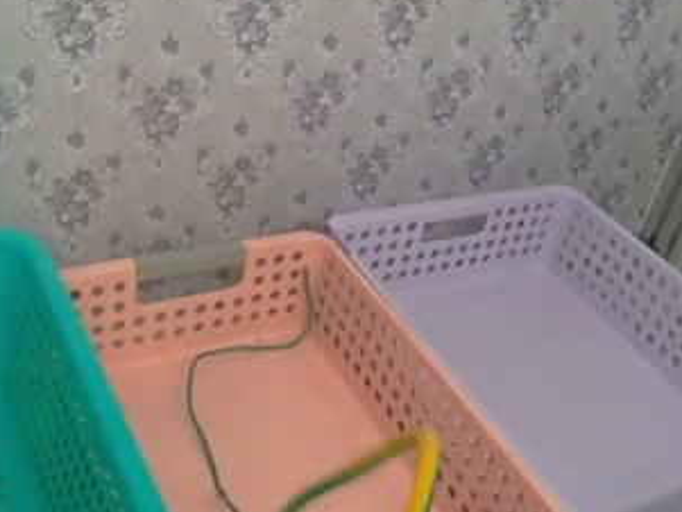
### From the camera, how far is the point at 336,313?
25.5 inches

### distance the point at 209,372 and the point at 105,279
4.1 inches

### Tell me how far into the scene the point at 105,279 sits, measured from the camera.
22.7 inches

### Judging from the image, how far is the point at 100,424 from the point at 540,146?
19.4 inches

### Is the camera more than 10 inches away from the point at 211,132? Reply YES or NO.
YES

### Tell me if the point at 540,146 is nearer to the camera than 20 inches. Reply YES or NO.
NO

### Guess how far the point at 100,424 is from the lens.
17.5 inches

